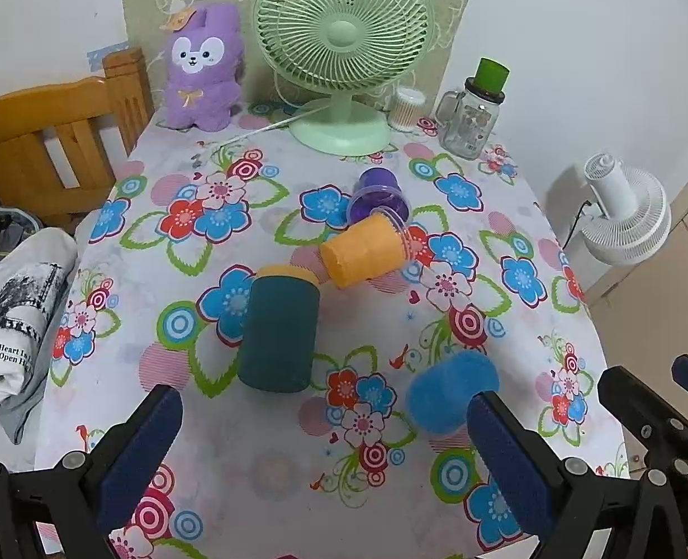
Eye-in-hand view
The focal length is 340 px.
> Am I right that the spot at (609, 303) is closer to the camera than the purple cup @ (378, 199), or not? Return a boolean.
false
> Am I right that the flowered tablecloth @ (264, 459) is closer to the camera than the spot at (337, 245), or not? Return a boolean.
true
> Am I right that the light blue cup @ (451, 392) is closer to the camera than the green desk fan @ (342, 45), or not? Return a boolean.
true
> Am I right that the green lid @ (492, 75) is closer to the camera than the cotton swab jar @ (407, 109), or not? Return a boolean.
true
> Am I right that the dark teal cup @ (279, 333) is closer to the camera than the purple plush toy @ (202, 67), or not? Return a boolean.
true
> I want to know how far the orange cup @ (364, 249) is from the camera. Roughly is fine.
Close to 35 centimetres.
